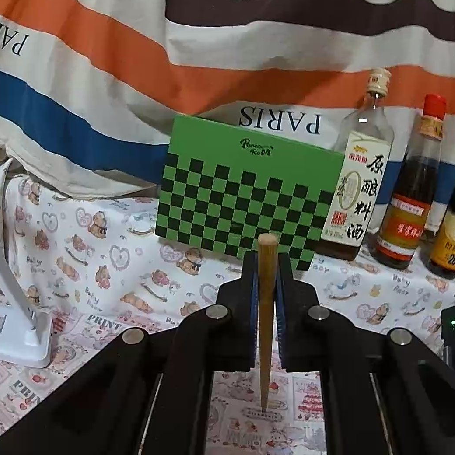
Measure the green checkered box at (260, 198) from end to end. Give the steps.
Actual size: about 17.5 cm
Edges: (162, 175), (328, 214)
Size in pixels = sqrt((328 - 162)^2 + (214 - 175)^2) = 171 px
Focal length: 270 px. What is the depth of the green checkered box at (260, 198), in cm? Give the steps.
Distance = focal length * actual size / size in pixels = 270 * 17.5 / 171 = 27.6 cm
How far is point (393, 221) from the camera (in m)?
0.35
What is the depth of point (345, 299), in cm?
31.9
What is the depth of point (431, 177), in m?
0.33
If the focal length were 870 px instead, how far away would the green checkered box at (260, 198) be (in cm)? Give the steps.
Distance = focal length * actual size / size in pixels = 870 * 17.5 / 171 = 89.0 cm
